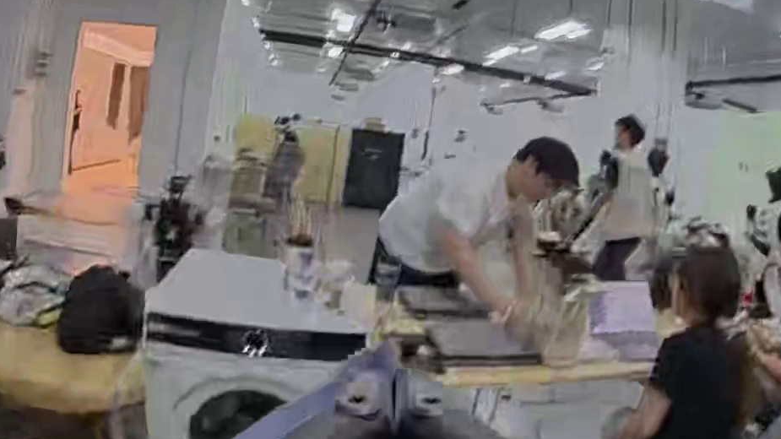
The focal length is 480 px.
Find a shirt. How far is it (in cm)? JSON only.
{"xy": [464, 199], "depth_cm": 184.0}
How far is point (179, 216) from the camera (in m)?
2.29
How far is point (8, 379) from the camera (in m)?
0.79
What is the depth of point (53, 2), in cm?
489.8
